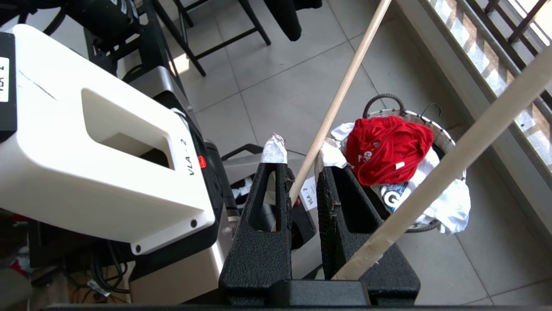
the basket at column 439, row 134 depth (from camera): 87.7 centimeters
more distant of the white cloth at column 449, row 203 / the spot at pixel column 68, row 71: the white cloth at column 449, row 203
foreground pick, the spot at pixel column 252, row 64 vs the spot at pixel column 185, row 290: the spot at pixel column 185, row 290
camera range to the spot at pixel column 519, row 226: 101.4 centimeters
